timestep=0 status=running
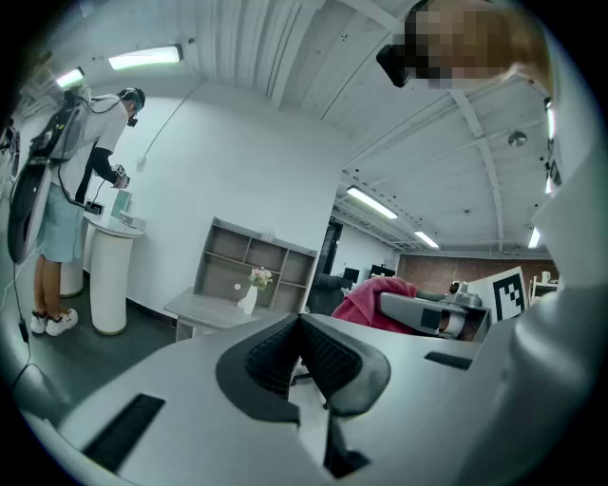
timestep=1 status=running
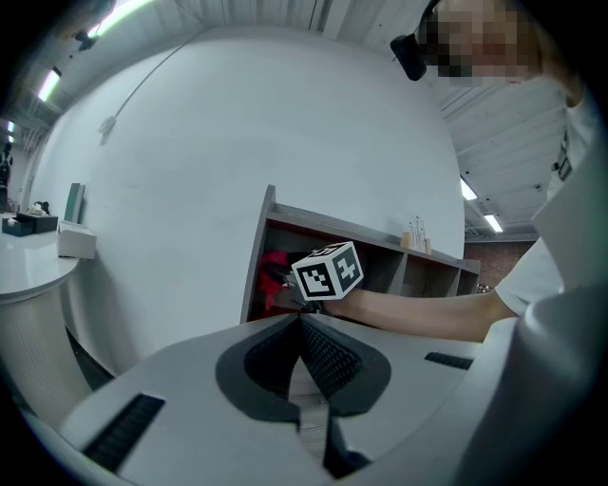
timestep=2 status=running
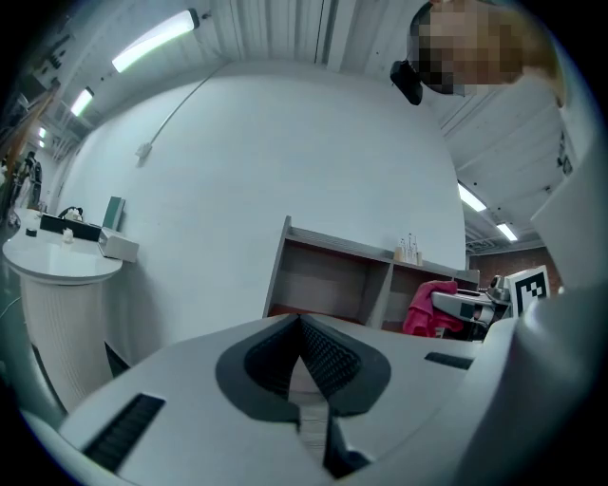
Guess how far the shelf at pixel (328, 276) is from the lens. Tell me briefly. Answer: Depth: 19 inches.
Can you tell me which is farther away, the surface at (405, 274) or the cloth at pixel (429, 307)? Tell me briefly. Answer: Farther: the surface at (405, 274)
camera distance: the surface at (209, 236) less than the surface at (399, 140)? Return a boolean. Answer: true
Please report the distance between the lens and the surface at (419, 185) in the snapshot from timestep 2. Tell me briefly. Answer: About 23 inches.
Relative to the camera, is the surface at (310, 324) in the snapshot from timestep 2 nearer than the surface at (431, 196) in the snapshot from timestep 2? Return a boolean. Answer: true
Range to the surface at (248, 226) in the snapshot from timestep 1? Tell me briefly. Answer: Approximately 14 inches.
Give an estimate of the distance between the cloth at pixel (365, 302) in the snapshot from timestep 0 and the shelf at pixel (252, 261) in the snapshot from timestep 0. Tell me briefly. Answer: 45 inches or so.
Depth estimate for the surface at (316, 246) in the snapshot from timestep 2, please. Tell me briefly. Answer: I'd estimate 15 inches.
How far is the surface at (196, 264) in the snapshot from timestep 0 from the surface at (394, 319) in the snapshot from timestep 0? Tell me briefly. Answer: Somewhere around 52 inches.
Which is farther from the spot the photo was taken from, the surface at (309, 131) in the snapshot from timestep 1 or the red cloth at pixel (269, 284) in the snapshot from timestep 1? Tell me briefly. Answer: The surface at (309, 131) in the snapshot from timestep 1.
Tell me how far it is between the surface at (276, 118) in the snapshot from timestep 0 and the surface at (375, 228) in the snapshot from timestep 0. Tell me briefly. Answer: About 180 inches, straight-line.
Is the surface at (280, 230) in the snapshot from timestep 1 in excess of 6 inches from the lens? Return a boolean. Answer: true
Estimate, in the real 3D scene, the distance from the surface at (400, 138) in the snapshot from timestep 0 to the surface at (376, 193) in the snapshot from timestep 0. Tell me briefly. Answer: That's roughly 60 inches.
